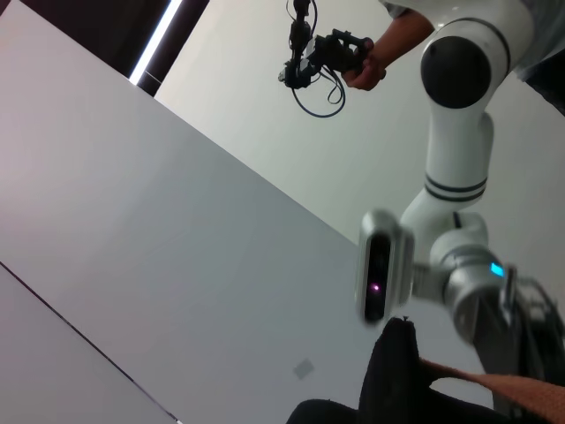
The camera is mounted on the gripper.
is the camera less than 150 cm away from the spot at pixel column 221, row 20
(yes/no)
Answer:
no
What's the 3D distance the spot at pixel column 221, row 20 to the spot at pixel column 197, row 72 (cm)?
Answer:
About 31.7 cm apart.
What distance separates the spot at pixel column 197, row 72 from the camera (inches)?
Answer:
That's 120.6 in.
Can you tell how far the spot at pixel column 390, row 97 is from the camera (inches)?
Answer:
The depth is 103.7 in.
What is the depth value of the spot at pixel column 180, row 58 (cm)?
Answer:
The depth is 308.4 cm.
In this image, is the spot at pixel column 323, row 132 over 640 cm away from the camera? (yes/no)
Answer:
no
